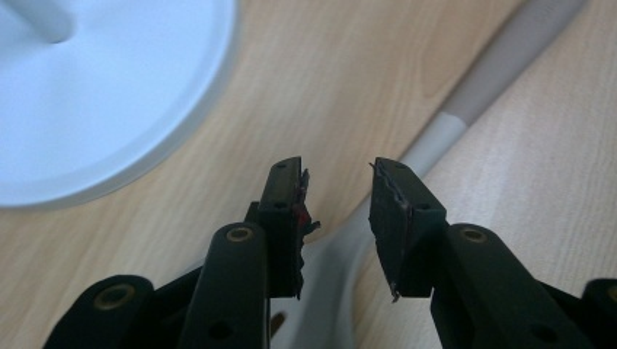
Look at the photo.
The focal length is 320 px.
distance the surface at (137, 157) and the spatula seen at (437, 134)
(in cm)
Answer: 14.5cm
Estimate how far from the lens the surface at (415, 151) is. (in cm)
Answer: 15.0cm
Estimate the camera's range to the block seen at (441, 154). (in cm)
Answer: not found
